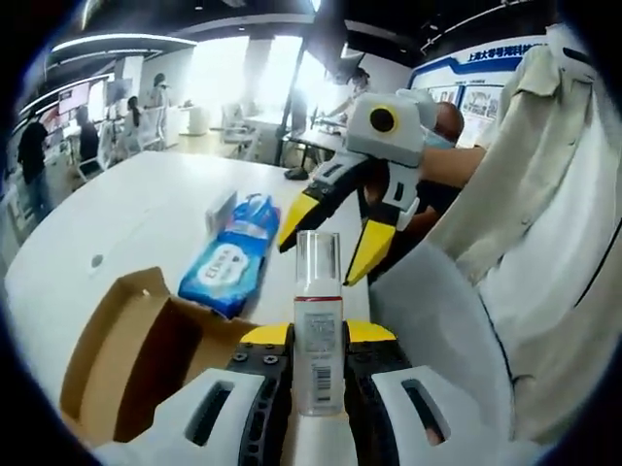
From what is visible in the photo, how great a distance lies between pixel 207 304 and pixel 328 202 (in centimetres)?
22.6

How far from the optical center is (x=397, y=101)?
0.146 metres

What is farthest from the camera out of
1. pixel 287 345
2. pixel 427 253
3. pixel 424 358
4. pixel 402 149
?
pixel 427 253

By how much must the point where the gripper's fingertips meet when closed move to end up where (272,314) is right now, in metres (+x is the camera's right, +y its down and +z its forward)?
(-0.072, 0.084, 0.184)

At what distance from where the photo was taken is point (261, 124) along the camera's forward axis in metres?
2.045

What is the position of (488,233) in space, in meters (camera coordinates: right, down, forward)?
(0.247, 0.003, 0.224)

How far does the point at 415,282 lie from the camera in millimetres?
323

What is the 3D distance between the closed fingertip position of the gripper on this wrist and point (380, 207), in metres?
0.100

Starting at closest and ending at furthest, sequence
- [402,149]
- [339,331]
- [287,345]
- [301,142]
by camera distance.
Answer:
1. [287,345]
2. [339,331]
3. [402,149]
4. [301,142]

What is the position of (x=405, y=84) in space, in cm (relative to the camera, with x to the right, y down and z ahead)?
(198.6, -334.1, 350.2)

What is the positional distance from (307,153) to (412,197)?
214.9 cm

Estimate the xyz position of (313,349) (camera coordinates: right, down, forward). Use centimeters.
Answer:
(-0.3, 6.7, 10.2)

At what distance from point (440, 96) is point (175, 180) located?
3.344 meters

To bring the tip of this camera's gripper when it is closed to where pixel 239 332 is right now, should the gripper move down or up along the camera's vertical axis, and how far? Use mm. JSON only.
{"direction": "down", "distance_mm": 73}

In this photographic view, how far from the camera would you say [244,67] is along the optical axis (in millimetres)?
3443

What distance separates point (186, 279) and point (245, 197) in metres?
0.354

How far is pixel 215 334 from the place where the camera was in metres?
0.230

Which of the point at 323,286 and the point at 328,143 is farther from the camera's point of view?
the point at 328,143

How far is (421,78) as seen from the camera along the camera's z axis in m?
2.846

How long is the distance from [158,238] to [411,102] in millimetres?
518

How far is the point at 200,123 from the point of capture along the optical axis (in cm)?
364.4

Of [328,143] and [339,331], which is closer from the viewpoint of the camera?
[339,331]

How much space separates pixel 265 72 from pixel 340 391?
17.218 feet

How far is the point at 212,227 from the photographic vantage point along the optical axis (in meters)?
0.403

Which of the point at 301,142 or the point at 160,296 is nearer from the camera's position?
the point at 160,296

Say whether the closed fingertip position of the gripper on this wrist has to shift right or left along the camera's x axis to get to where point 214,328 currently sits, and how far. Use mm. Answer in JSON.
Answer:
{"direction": "left", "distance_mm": 132}

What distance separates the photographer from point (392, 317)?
0.332m
